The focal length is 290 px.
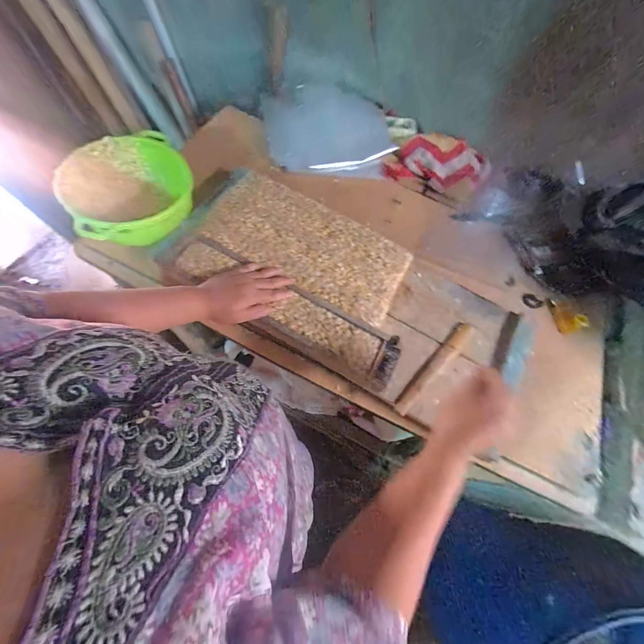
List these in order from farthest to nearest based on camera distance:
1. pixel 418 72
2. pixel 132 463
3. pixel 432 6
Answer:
pixel 418 72, pixel 432 6, pixel 132 463

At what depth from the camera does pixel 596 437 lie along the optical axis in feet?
1.750

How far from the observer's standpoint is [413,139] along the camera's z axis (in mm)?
741

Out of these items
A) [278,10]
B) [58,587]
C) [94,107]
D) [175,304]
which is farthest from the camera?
[94,107]

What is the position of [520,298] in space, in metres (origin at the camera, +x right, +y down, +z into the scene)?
(0.434, -0.051, 0.639)

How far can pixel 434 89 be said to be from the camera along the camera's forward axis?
793 millimetres

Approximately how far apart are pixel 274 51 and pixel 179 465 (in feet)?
2.628

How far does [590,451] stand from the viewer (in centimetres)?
51.9

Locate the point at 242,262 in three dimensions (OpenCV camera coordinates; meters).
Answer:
(-0.136, -0.102, 0.504)

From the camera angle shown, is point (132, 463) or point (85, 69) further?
point (85, 69)

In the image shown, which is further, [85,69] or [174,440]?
[85,69]

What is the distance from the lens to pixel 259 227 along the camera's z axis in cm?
54.0

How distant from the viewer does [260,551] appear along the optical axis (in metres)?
0.176

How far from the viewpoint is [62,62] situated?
995mm

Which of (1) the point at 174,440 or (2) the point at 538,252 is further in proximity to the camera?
(2) the point at 538,252

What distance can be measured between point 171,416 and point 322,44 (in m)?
0.771

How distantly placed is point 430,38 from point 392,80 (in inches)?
4.28

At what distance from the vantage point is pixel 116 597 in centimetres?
13.2

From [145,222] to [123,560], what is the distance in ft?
1.576

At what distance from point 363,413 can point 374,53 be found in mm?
1097

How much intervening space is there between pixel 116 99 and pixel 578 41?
1.391 m

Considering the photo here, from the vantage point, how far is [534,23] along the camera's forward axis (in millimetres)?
641

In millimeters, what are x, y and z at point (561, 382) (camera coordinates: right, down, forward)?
(466, 117, 570)
